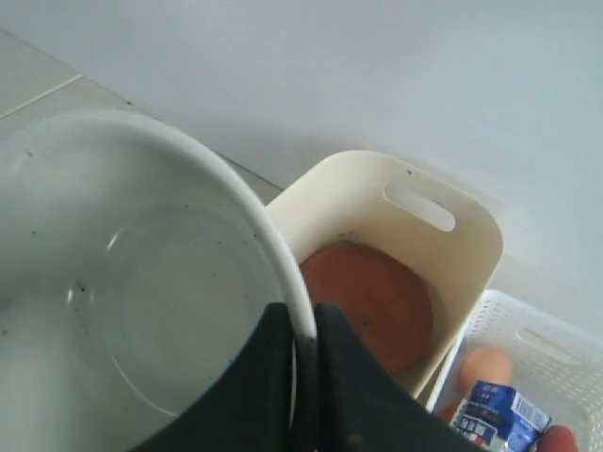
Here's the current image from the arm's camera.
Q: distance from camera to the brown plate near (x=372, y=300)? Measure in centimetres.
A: 49.0 cm
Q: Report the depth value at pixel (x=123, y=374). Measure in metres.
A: 0.161 m
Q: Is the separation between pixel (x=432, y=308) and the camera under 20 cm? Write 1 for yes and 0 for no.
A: 0
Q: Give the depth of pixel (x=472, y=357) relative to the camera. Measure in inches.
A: 16.7 in
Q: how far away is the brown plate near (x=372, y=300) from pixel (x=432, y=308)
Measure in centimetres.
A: 6.2 cm
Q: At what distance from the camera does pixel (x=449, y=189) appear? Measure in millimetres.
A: 410 mm
